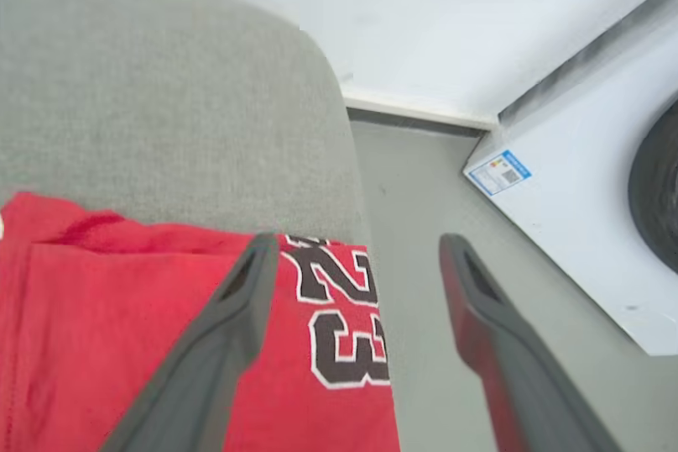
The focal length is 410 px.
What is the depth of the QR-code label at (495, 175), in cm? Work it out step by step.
Real size ~ 8.3 cm
Edges: (479, 185), (519, 163)
Apparent size = sqrt((519 - 479)**2 + (185 - 163)**2) = 46 px
Depth = focal length * real size / apparent size = 410 * 8.3 / 46 = 74.0 cm
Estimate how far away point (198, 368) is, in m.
0.069
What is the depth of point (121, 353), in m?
0.168
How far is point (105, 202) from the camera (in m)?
0.218
